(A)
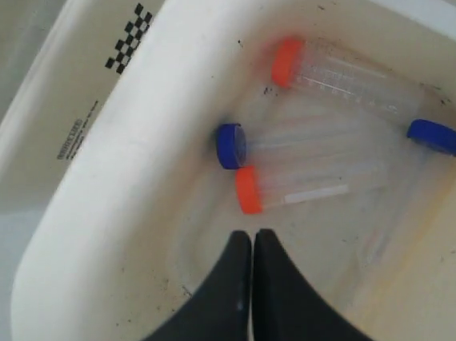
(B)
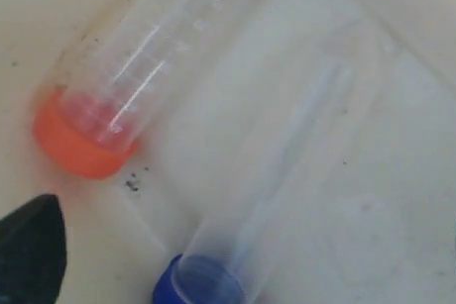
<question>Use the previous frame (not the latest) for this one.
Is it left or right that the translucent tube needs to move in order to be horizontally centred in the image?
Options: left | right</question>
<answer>left</answer>
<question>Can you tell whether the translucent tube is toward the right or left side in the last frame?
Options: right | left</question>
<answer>left</answer>
